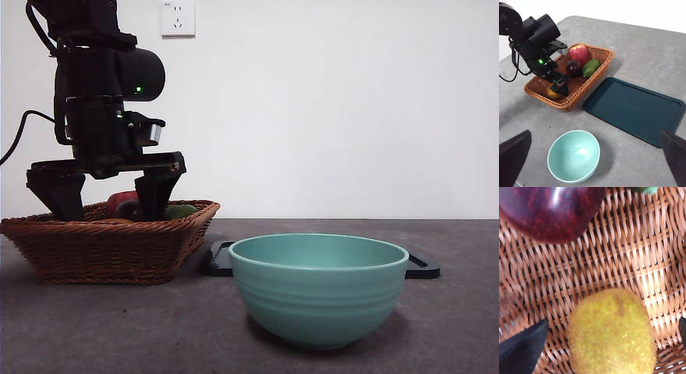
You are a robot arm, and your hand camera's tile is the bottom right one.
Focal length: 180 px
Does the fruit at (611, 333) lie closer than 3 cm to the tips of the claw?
yep
